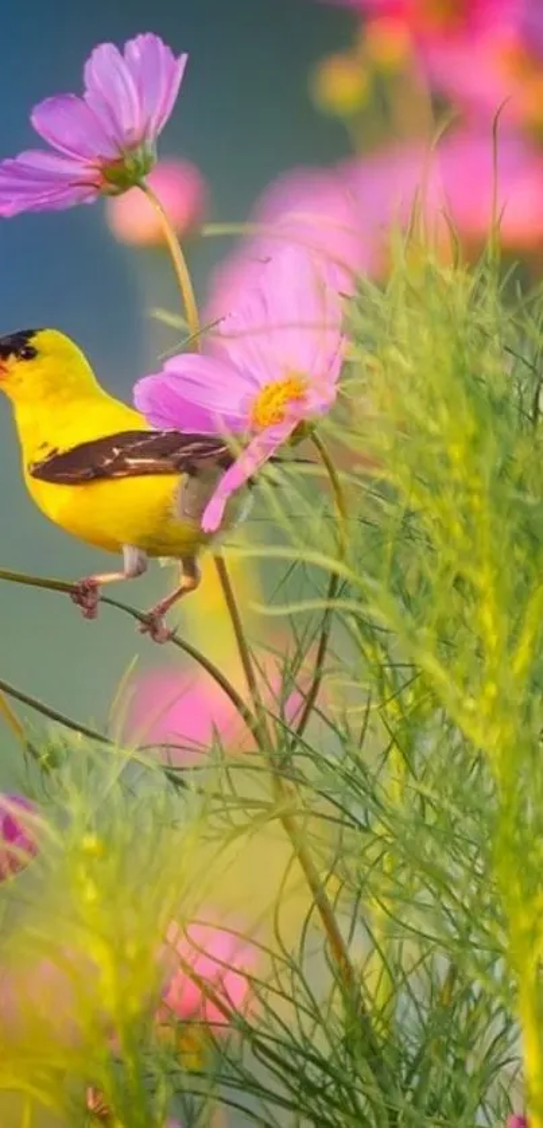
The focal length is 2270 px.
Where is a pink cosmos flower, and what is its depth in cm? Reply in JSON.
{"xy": [256, 369], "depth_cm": 61.5}
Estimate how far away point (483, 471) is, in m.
0.484
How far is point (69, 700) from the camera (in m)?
0.694
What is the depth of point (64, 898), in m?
0.541
